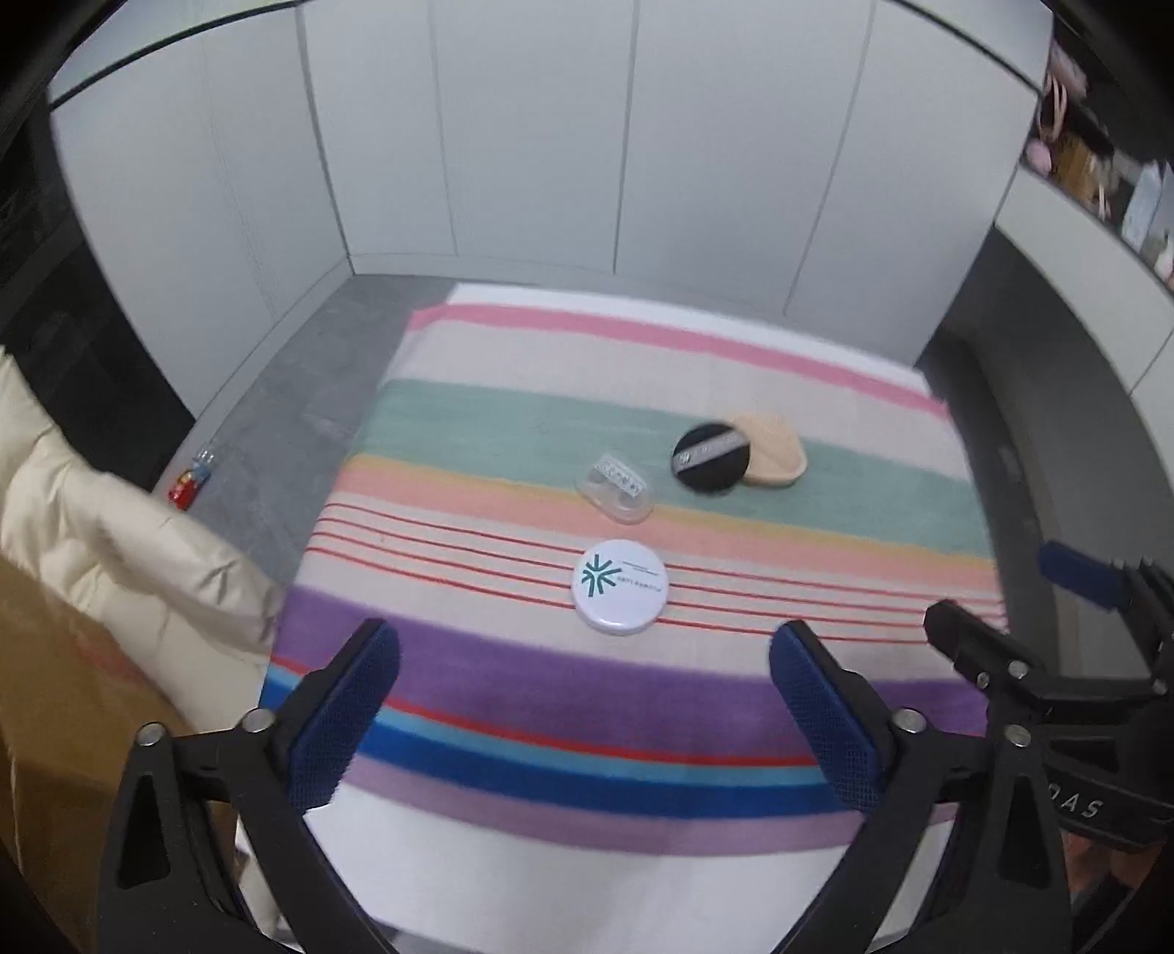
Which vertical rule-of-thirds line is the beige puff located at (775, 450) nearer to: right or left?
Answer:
right
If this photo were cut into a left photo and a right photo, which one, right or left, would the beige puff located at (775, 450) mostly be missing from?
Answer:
left
